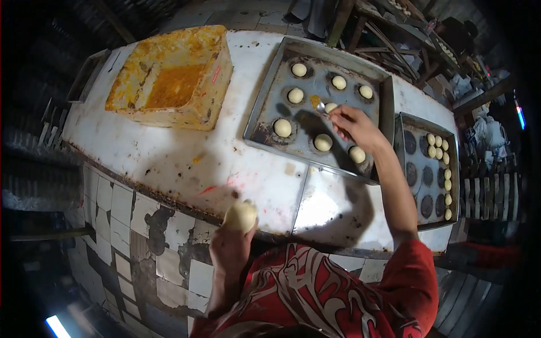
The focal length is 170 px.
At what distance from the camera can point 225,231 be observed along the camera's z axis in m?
0.300

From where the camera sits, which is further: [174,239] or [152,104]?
[174,239]

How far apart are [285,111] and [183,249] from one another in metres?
1.454

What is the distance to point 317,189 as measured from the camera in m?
0.475

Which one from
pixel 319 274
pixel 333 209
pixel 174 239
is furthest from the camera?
pixel 174 239

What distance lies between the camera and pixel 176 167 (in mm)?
491

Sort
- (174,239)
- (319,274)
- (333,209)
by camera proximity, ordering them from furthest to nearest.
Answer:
(174,239), (333,209), (319,274)

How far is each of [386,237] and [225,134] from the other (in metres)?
0.623

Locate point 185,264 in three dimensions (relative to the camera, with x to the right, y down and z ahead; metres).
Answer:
(-0.751, 0.875, 1.293)

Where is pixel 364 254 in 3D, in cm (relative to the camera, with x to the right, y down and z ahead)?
(32.2, 28.1, 45.7)

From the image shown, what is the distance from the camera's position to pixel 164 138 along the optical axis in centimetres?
50.3

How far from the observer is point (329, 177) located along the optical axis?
47.8 centimetres

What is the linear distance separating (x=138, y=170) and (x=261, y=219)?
1.509ft

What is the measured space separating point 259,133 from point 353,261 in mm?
1387

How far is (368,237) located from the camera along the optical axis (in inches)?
17.60

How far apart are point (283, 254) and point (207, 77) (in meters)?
0.474

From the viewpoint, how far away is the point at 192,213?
0.491m

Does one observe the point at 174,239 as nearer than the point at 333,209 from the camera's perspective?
No

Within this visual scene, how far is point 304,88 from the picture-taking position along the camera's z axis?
1.667 ft

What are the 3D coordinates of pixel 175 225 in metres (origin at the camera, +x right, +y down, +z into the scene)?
(-0.824, 0.502, 1.338)

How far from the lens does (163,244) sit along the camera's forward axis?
1.303 meters

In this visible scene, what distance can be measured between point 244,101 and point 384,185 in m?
0.454
